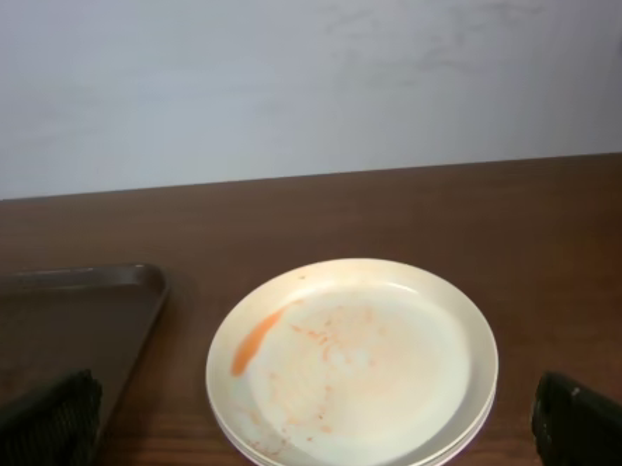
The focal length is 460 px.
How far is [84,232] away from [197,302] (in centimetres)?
23.0

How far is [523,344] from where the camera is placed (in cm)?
32.5

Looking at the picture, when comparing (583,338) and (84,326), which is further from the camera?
(84,326)

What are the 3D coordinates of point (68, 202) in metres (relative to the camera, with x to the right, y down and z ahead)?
(-0.338, -0.042, 0.633)

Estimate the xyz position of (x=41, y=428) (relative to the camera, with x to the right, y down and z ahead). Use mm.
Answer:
(-45, 33, 77)

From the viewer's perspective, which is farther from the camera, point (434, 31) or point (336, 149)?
point (336, 149)

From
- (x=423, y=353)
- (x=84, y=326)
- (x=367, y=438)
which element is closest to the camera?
(x=367, y=438)

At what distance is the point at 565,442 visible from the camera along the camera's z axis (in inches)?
3.26

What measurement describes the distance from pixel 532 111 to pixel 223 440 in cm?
51.3

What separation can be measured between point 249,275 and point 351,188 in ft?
0.668

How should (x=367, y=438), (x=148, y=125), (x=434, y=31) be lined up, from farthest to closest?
1. (x=148, y=125)
2. (x=434, y=31)
3. (x=367, y=438)

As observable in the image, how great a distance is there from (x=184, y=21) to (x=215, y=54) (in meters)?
0.049

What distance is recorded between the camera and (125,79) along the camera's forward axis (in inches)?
22.22

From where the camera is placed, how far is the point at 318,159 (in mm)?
608

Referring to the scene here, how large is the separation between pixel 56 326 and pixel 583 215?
0.517 meters

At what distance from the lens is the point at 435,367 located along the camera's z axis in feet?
1.020

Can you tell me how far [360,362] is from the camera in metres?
0.322

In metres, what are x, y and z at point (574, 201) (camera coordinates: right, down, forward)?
(0.287, -0.035, 0.491)

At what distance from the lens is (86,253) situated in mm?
502

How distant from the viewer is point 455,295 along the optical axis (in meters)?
0.336

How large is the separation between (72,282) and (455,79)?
18.95 inches

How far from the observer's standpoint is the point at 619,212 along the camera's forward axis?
0.464 meters

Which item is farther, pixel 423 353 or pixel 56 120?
pixel 56 120
